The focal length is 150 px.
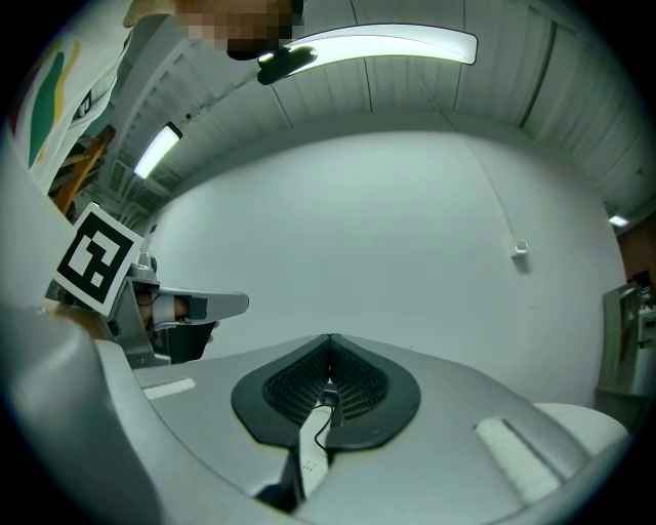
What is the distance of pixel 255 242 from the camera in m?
0.79

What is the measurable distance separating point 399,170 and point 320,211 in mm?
466

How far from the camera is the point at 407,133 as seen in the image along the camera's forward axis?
0.78 meters

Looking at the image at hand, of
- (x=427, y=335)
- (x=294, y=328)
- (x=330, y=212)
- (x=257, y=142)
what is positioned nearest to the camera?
(x=427, y=335)

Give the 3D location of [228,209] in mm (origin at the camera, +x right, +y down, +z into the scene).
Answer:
(-744, -367, 979)

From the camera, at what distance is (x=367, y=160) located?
774mm

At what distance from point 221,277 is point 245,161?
107.9 centimetres

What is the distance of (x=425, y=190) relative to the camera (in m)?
0.63

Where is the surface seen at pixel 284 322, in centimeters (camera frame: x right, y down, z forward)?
(-19.1, 26.0, 60.4)

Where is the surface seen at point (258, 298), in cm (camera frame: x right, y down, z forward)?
(-33.3, 18.1, 67.2)

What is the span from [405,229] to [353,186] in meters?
0.34

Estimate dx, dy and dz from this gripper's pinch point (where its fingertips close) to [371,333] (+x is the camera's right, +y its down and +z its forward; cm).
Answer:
(15.3, 20.8, 40.1)

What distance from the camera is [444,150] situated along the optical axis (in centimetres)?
67.2

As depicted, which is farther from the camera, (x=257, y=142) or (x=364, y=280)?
(x=257, y=142)

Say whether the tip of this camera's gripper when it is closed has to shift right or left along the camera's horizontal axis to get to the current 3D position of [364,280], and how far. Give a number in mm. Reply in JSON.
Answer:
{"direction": "right", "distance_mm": 136}

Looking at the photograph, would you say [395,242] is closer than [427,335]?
No

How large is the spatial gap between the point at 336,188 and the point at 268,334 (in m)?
0.77

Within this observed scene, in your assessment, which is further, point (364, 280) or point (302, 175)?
point (302, 175)

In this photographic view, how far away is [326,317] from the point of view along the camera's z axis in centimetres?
56.8

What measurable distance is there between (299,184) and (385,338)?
2.904ft

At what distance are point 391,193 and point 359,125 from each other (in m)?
0.73

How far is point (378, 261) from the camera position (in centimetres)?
58.4

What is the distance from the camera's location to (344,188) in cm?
74.5

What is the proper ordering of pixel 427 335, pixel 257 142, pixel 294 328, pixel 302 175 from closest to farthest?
pixel 427 335 < pixel 294 328 < pixel 302 175 < pixel 257 142

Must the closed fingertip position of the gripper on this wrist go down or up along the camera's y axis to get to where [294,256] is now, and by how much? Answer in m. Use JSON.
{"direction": "up", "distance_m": 0.068}

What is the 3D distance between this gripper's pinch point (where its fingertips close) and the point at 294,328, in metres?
0.54

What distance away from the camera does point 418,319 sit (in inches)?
18.90
